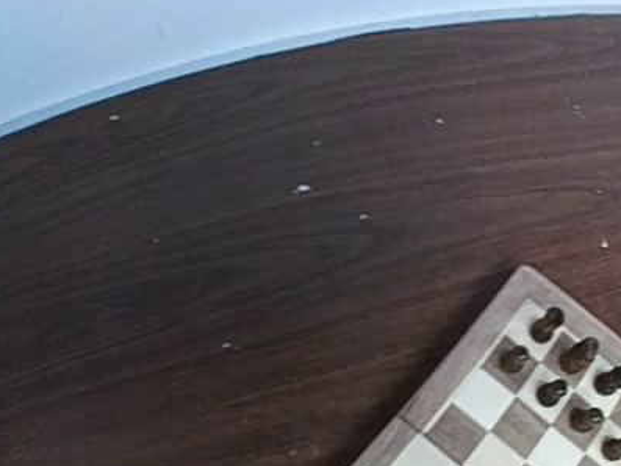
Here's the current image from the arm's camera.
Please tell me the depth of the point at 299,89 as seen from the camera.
49.2 centimetres
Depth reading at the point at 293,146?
45.7 centimetres
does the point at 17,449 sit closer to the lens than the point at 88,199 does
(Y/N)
Y
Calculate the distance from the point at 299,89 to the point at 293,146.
7.0 centimetres
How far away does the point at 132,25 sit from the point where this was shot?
48.7 centimetres
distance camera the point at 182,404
35.0 centimetres
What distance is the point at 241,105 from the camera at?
48.8 centimetres
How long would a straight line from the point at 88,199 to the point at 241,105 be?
16.5 centimetres
